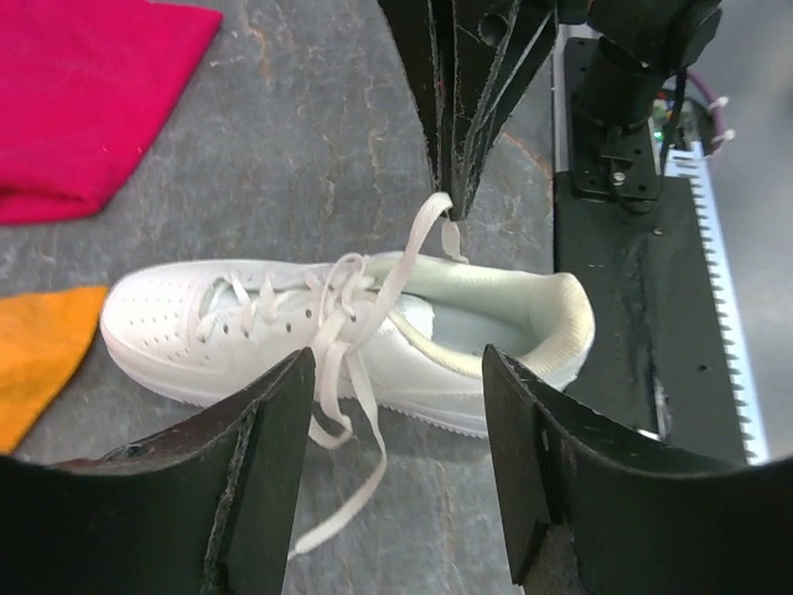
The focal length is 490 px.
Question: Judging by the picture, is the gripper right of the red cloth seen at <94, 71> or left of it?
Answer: right

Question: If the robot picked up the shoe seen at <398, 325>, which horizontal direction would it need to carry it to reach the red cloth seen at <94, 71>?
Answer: left

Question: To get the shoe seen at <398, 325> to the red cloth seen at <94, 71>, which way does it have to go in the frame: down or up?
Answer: up

